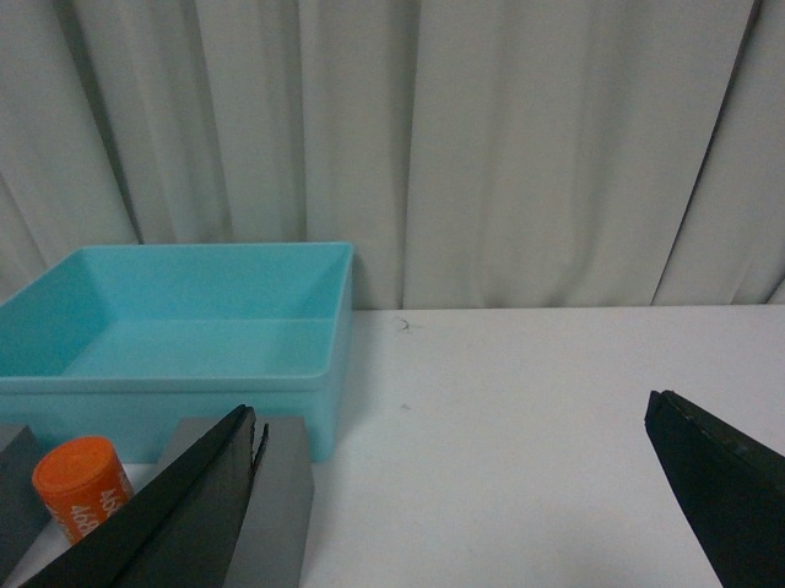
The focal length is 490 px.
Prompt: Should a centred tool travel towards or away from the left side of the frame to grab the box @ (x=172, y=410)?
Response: towards

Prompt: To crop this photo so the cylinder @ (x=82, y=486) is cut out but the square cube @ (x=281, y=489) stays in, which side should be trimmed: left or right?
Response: left

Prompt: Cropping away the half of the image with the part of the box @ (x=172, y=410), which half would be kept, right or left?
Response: right

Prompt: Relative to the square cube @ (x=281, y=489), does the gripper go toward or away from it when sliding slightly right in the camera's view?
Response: away from

